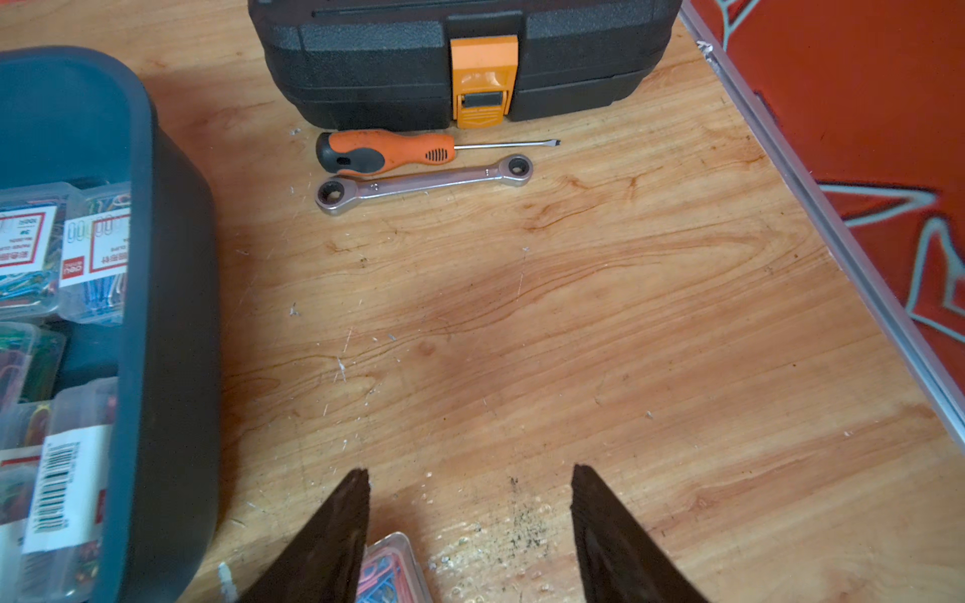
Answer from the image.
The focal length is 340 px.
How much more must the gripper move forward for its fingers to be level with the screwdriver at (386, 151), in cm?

15.9 centimetres forward.

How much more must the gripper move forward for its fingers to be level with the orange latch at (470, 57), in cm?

15.5 centimetres forward.

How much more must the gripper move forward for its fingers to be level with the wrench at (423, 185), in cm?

16.2 centimetres forward.

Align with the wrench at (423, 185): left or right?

Left.

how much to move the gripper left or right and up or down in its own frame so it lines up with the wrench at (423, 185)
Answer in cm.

The gripper should go 3.3 centimetres left and 4.9 centimetres up.

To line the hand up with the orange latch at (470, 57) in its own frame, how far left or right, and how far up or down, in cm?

Shift 0.3 centimetres left and 11.4 centimetres up.

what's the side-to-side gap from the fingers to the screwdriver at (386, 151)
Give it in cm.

It comes to 5.5 centimetres left.

